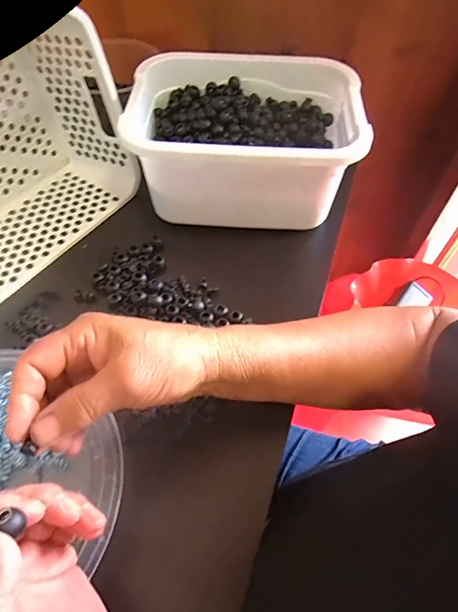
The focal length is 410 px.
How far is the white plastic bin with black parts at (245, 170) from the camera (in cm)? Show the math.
Opposite edges: (117, 135), (373, 135)
Physical size ~ 30.1 cm
Apparent size = 373 - 117 = 256 px
Depth = focal length * physical size / apparent size = 410 * 30.1 / 256 = 48.2 cm
